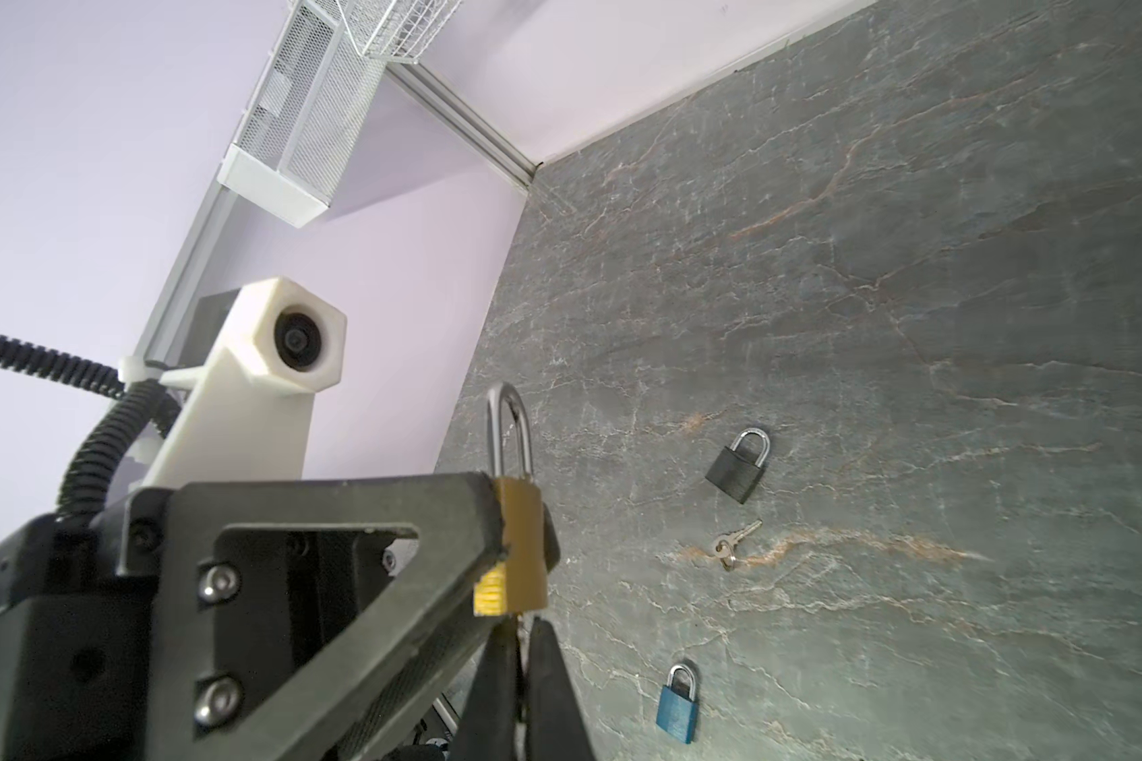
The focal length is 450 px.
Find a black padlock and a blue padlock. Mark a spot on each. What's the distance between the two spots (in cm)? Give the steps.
Black padlock: pixel (736, 467), depth ~ 33.4 cm
Blue padlock: pixel (677, 706), depth ~ 31.5 cm
Offset in the image plane ~ 16.0 cm
Depth offset = 33.4 - 31.5 = 1.9 cm
Distance = sqrt(offset in the image plane**2 + depth offset**2) = sqrt(16.0**2 + 1.9**2) = 16.1 cm
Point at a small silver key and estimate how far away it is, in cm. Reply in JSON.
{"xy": [731, 548], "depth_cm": 32.6}
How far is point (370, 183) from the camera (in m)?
0.684
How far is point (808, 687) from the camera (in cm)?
27.1
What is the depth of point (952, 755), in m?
0.220
